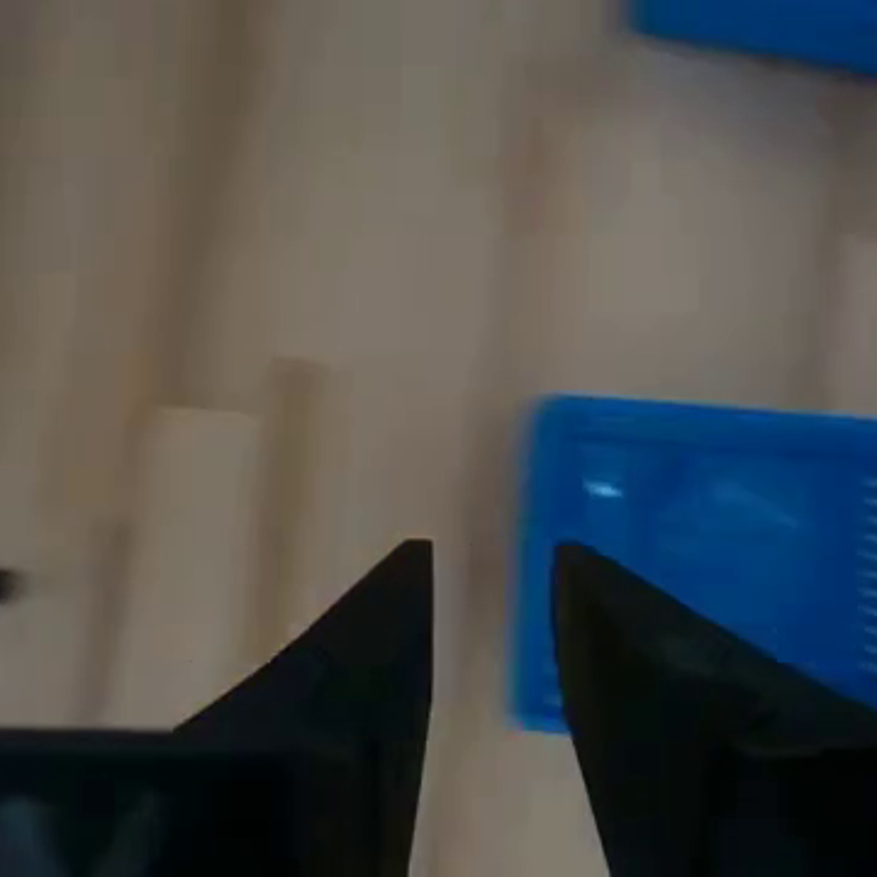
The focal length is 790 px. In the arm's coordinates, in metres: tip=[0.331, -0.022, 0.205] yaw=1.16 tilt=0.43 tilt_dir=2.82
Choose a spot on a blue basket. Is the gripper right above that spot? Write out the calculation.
Blue basket: at (797, 520)
Where the gripper would land: (480, 534)
Offset right in the image ≈ 0.129 m
Offset up in the image ≈ 0.006 m
Image right, in the arm's axes = (cos(yaw), sin(yaw)) = (cos(1.16), sin(1.16)) = (0.399, 0.917)
Image up, in the arm's axes = (-sin(yaw), cos(yaw)) = (-0.917, 0.399)
Move = offset right * image right + offset up * image up = 0.129 * (0.399, 0.917) + 0.006 * (-0.917, 0.399) = (0.046, 0.121) m
Target = tip + move = (0.331, -0.022) + (0.046, 0.121) = (0.377, 0.099) m
Distance to move = sqrt(0.046^2 + 0.121^2) = 0.129 m
Lined up (within 0.02 m)? 0.129 >= 0.02, so no
